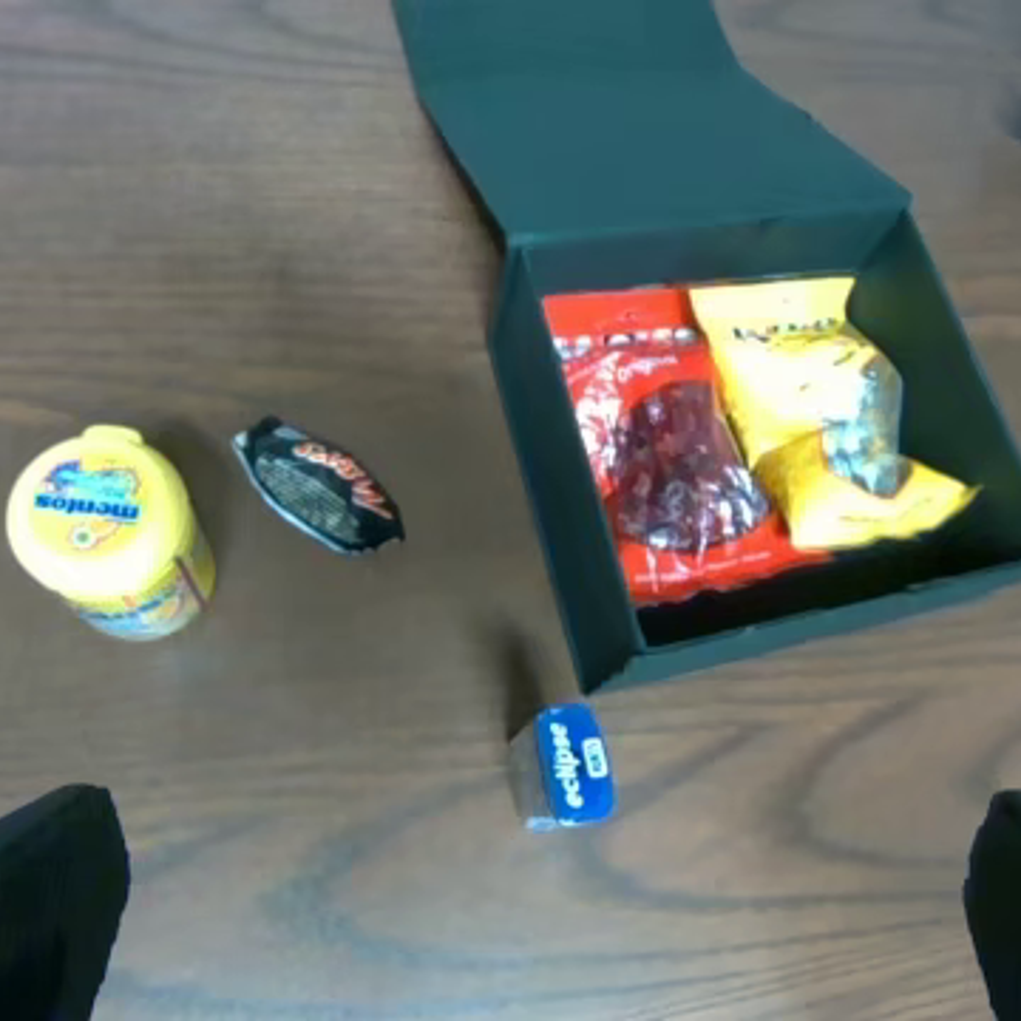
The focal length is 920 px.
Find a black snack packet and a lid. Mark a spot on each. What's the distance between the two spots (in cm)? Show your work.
Black snack packet: at (321, 492), depth: about 39.6 cm
Lid: at (100, 514), depth: about 30.0 cm
Gap across the image: about 5.1 cm
Depth gap = 39.6 - 30.0 = 9.6 cm
Distance = sqrt(gap across the image^2 + depth gap^2) = sqrt(5.1^2 + 9.6^2) = 10.9 cm
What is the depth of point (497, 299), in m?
0.420
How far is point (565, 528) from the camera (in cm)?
39.2
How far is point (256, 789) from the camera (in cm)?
36.4
